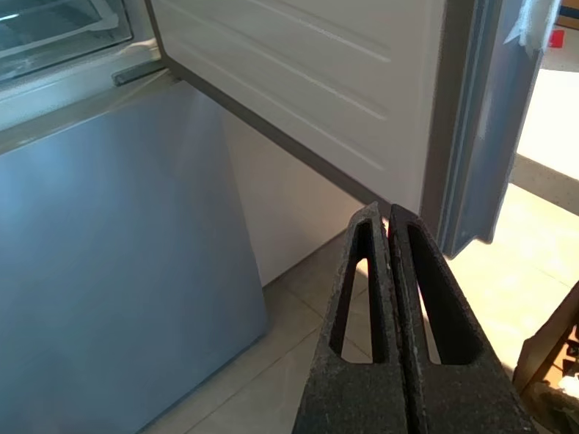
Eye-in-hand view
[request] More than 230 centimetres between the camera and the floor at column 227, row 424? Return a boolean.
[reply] False
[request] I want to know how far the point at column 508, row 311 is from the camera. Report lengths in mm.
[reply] Estimated at 1306 millimetres.
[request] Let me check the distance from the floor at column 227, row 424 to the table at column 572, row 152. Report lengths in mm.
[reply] About 1015 millimetres, straight-line.
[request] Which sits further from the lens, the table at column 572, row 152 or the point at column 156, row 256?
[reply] The point at column 156, row 256 lies farther out.
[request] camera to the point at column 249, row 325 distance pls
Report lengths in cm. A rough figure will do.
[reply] It's roughly 125 centimetres from the lens.
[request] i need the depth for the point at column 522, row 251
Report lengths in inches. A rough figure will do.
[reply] 57 inches or so.
